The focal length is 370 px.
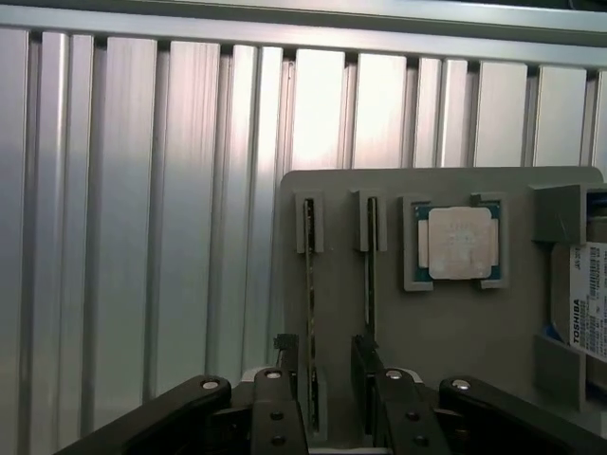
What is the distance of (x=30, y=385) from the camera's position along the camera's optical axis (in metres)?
0.239

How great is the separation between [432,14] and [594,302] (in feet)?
0.641

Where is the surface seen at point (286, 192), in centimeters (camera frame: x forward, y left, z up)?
(23.2, 1.0, 2.4)

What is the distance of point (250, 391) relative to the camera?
0.350ft

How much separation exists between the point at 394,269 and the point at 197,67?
177 millimetres

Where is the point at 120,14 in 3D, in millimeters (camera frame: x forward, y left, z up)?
(233, 115, 138)

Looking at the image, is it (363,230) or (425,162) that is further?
(425,162)

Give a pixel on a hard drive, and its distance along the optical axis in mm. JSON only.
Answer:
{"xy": [588, 303], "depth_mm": 199}

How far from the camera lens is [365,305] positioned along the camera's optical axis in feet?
0.748

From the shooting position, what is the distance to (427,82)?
0.240 metres

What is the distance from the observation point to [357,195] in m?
0.221

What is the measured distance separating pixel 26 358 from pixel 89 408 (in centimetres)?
5.2

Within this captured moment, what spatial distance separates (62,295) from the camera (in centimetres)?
23.7

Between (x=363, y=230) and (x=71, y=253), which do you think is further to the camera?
(x=71, y=253)

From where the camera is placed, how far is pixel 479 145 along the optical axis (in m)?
0.240

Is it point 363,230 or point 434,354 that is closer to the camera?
point 363,230

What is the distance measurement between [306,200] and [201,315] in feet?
0.336

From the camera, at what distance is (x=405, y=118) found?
9.47 inches

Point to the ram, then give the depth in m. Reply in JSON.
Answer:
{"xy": [309, 275], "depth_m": 0.220}

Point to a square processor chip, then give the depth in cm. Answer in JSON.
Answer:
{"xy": [460, 242], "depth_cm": 22.0}
